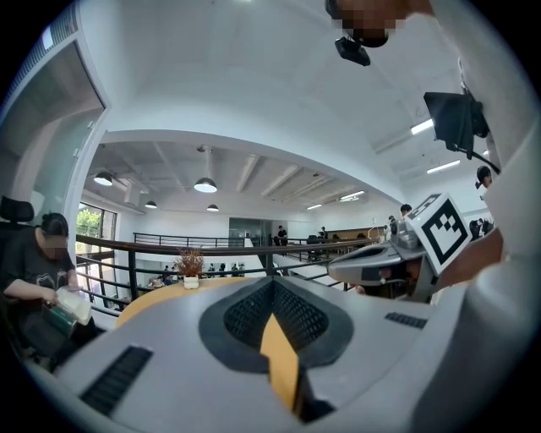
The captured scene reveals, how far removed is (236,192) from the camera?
5.591 metres

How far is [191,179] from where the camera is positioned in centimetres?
424.4

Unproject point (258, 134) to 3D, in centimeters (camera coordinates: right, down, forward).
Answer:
(-12.8, -88.1, 123.2)

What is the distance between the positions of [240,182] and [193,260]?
15.099 ft

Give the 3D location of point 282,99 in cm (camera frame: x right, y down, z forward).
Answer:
(19.0, -175.5, 151.8)

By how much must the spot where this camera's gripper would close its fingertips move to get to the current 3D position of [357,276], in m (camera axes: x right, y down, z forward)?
(0.095, 0.019, 0.015)

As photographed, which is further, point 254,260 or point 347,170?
point 254,260

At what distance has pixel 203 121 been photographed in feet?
3.347

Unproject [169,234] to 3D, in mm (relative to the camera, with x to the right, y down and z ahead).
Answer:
(-4121, 781, 4401)

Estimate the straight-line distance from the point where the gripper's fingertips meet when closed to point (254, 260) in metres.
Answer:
4.658

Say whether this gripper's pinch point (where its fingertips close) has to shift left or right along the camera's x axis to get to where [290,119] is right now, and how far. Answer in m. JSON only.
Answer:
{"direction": "right", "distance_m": 0.268}

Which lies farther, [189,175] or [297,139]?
[189,175]

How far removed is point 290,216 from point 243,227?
237.5 centimetres

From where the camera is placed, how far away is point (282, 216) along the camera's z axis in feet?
20.454

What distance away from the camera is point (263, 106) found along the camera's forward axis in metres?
1.353

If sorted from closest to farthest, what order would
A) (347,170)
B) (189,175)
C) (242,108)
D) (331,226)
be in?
1. (242,108)
2. (347,170)
3. (189,175)
4. (331,226)

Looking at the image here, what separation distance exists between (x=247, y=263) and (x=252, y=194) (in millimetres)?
3036

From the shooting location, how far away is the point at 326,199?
545.7 cm

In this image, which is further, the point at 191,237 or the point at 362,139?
the point at 191,237

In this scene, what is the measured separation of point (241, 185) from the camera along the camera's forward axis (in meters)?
5.001

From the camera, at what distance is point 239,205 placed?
218.89 inches

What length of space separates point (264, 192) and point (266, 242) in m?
2.308

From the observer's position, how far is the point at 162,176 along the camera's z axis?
12.045 feet

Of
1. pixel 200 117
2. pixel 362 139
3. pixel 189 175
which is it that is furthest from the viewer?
pixel 189 175

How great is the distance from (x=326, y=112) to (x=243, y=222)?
484.2cm

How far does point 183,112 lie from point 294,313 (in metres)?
1.715

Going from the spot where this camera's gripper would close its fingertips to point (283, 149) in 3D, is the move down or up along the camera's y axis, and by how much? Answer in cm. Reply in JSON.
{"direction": "up", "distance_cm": 79.4}
